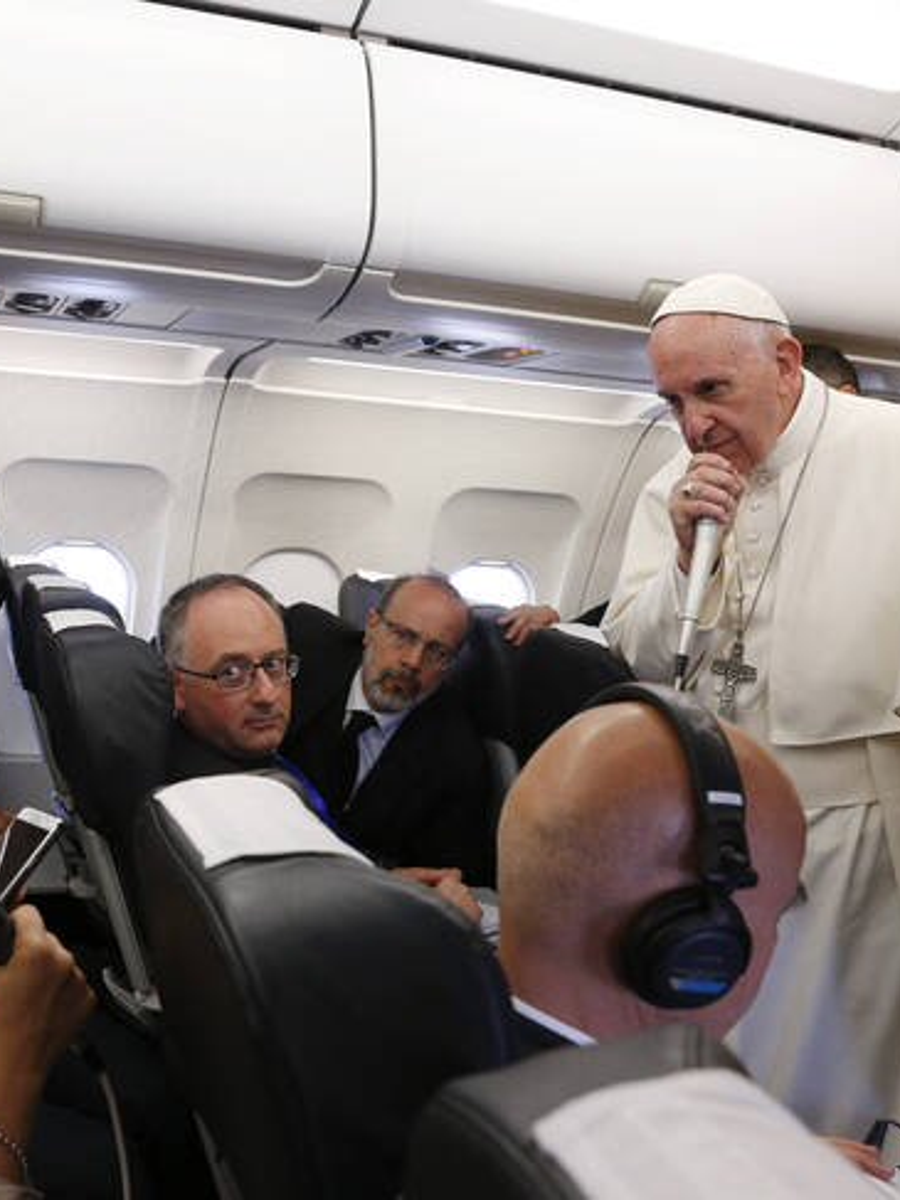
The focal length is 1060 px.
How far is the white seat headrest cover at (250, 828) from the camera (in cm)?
90.1
